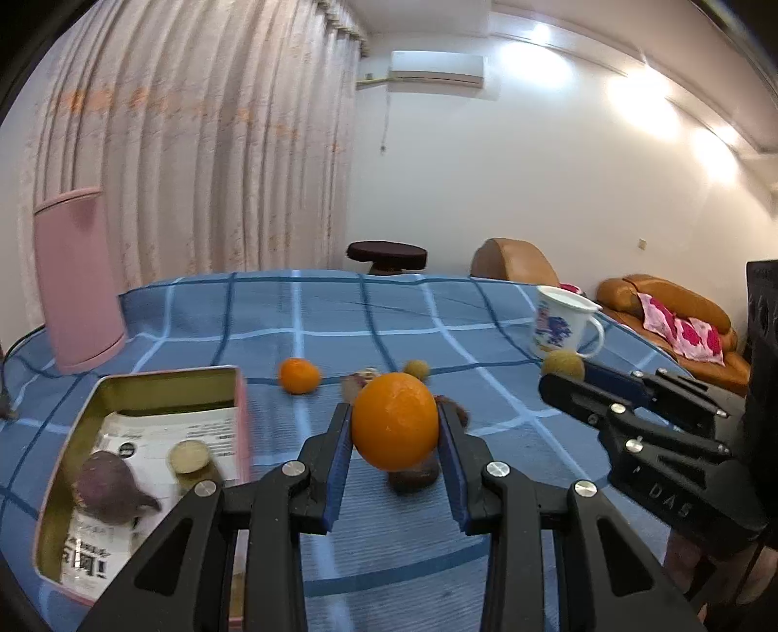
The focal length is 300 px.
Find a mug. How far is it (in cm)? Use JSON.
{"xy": [563, 317], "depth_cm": 36.3}
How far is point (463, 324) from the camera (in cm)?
46.5
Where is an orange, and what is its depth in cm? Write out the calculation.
Position in the image: (395, 411)
Endpoints: (351, 421), (437, 421)
Apparent size = 437 − 351 = 86 px
Real size ≈ 3.2 cm
Distance = focal length × real size / apparent size = 300 × 3.2 / 86 = 11.2 cm
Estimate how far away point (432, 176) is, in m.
2.309
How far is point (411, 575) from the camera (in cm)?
13.1
